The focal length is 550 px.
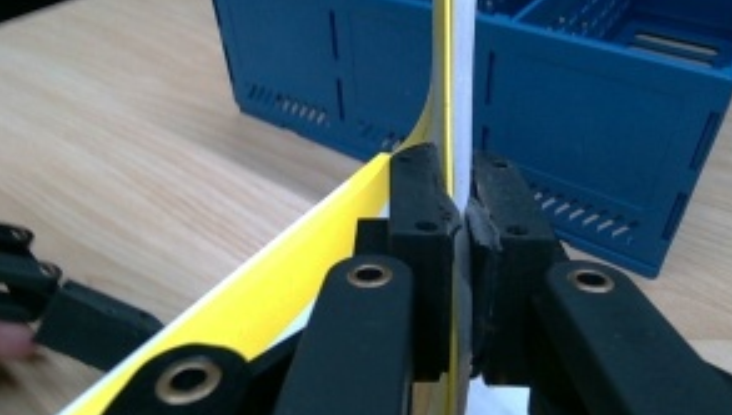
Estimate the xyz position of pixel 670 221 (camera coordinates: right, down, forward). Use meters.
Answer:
(0.120, 0.006, 0.206)

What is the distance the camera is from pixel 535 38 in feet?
0.64

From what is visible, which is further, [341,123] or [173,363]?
[341,123]

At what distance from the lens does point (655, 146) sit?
0.19m

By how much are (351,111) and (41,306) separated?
0.16 meters

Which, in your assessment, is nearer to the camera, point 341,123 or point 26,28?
point 341,123

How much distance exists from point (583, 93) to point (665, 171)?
0.138ft

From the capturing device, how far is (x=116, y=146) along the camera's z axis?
32.2 cm

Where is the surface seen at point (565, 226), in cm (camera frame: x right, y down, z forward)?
(8.9, 0.8, 23.8)

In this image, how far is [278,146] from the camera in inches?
12.27

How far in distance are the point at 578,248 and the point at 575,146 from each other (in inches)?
2.09

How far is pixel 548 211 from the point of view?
23.9cm

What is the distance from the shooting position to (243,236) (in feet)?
0.85

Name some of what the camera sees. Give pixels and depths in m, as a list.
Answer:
- file rack (575,63): 0.190 m

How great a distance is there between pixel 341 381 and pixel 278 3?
0.800 feet

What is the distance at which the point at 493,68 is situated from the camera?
21.3cm

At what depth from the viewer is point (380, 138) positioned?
27.8cm

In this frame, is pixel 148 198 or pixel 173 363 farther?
pixel 148 198
